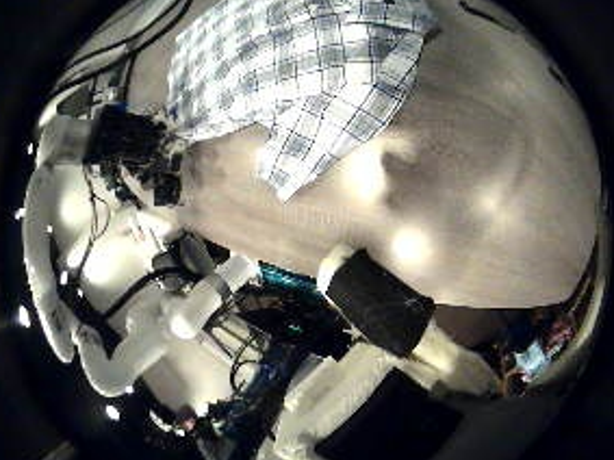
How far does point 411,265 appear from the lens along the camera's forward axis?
22.1 cm

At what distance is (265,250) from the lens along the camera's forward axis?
34.9 cm

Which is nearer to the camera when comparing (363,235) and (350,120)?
(350,120)

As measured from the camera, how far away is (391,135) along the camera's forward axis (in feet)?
0.537

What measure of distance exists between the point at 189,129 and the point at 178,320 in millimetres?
439

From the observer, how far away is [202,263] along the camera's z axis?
1.359 meters

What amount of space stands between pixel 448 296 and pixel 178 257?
1918mm

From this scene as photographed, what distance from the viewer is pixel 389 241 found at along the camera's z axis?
0.731 feet

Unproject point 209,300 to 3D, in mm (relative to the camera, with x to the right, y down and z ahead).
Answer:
(-267, 189, 382)

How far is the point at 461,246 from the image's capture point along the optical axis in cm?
17.3

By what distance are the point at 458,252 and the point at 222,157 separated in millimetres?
438

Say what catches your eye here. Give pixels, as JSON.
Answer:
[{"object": "plaid shirt", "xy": [296, 68]}]

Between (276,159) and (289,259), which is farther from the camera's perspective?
(289,259)

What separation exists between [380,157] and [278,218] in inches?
7.57

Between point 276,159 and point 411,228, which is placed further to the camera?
point 276,159

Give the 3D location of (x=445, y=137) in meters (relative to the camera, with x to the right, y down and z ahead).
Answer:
(0.159, -0.109, 0.134)

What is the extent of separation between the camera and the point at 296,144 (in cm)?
20.7

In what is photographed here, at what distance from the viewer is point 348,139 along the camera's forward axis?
17.4cm
